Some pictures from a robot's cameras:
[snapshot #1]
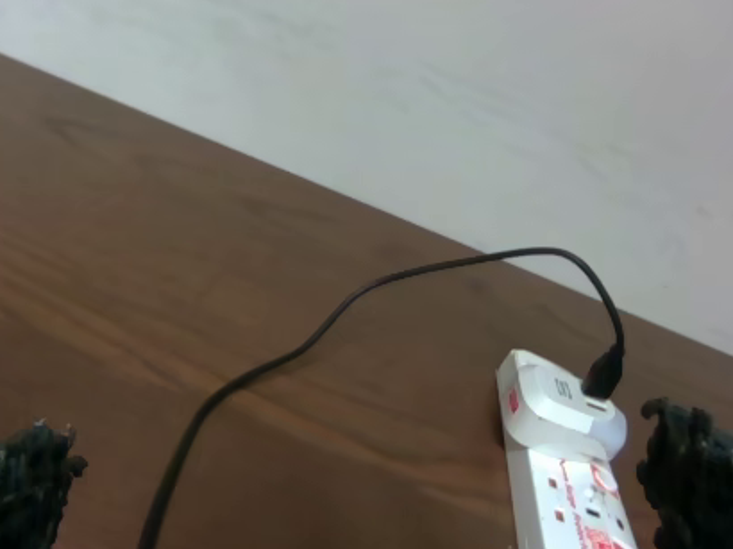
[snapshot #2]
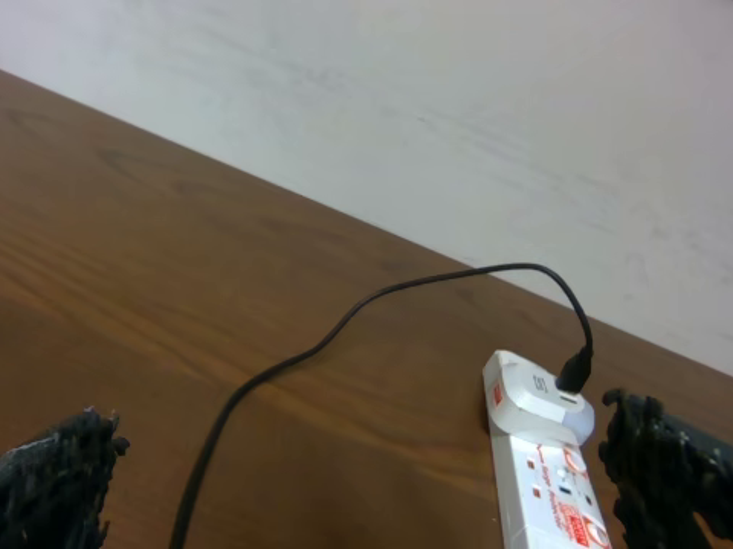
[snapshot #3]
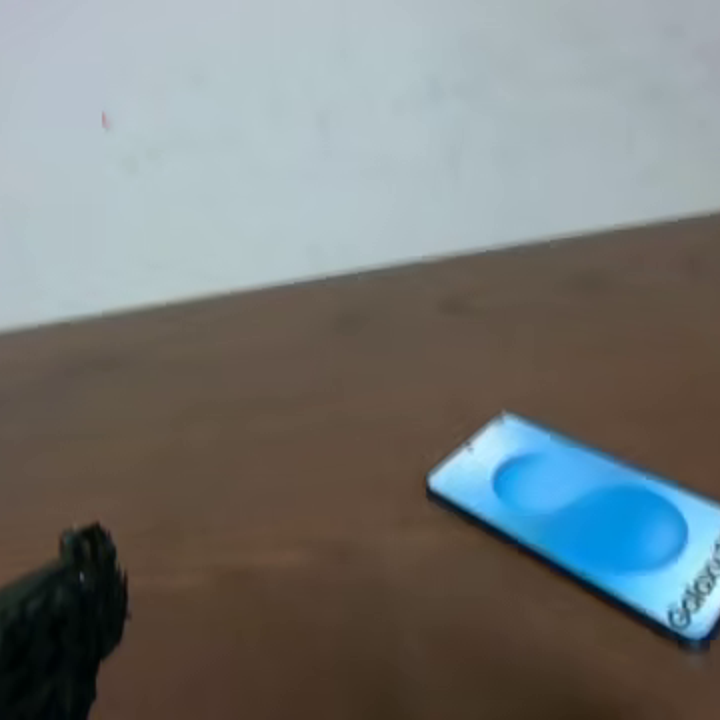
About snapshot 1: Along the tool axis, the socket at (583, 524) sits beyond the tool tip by 14.3 cm.
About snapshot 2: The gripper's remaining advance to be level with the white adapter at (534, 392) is 19.9 cm.
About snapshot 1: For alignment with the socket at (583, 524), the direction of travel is right.
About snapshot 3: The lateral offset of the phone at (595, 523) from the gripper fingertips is 8.0 cm to the right.
